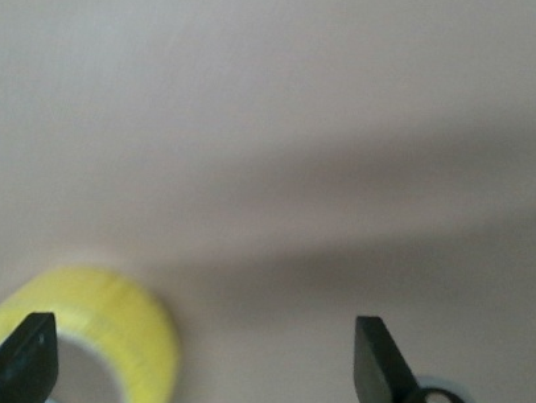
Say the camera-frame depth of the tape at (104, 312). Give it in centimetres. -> 25.5
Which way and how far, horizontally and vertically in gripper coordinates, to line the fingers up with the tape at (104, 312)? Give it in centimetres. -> left: 5.8 and down: 3.6
